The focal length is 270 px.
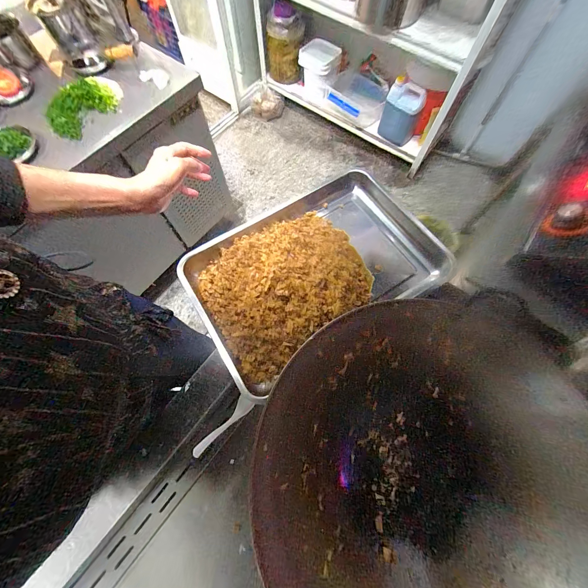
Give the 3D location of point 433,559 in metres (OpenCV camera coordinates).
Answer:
(0.209, 0.398, 0.410)

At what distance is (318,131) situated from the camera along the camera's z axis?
1.74 metres

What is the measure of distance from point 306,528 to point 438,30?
1674mm

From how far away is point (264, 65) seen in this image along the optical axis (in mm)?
1653

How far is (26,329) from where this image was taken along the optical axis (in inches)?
13.87

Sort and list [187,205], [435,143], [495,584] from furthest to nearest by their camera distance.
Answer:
[435,143]
[187,205]
[495,584]

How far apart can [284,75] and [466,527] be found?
2185 mm

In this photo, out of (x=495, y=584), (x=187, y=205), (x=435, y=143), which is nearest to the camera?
(x=495, y=584)

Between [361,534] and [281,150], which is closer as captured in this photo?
[361,534]

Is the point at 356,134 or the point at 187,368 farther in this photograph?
the point at 356,134

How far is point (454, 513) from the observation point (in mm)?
446

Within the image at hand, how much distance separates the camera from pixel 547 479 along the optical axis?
1.378ft

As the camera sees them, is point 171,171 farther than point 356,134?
No

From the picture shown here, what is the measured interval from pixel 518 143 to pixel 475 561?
6.391 feet

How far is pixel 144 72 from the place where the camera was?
80.4 centimetres

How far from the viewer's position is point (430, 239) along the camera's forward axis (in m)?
0.58

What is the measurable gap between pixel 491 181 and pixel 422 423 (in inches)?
64.59

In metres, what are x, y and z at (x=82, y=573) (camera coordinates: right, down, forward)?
(-0.352, 0.466, 0.456)

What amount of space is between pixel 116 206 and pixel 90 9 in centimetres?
100.4

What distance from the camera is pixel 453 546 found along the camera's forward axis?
1.376 ft

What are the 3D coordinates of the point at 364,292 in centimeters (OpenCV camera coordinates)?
(14.8, -0.3, 57.2)

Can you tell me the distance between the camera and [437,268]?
57.2cm

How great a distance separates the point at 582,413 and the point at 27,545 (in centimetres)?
73.6
